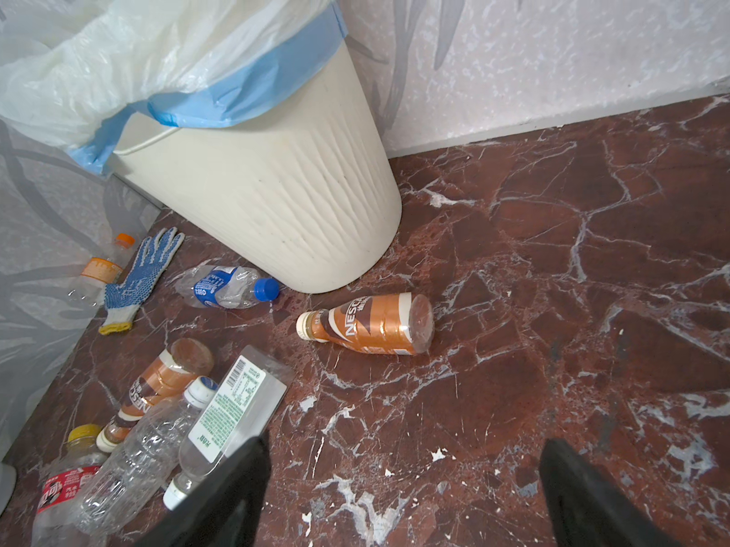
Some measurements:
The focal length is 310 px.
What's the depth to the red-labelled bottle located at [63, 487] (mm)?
About 341 millimeters.

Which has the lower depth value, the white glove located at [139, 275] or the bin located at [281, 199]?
Should be the bin.

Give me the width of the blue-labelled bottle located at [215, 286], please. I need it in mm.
61 millimeters or so.

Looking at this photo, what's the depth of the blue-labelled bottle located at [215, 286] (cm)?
Estimated at 43.8 centimeters.

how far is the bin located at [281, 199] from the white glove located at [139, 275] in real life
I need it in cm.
Just about 51.5 centimeters.

